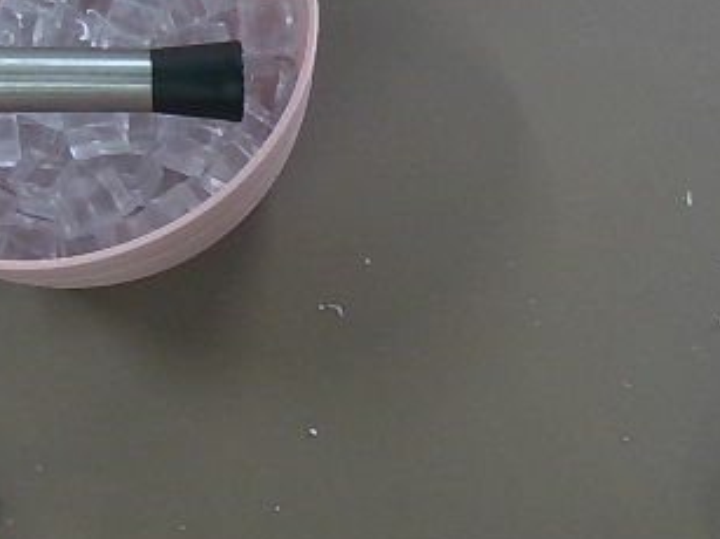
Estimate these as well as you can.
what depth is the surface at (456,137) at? From the viewpoint of this photo, the surface at (456,137) is 0.506m away.
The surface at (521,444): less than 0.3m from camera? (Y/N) N
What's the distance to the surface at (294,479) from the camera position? The distance from the camera to the surface at (294,479) is 0.453m.
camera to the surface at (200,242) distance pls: From the viewpoint of this photo, the surface at (200,242) is 0.436m away.
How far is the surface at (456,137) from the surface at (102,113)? Going straight from the surface at (456,137) to the surface at (102,113) covers 0.157m.
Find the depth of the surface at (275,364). The scene depth at the surface at (275,364) is 0.472m.
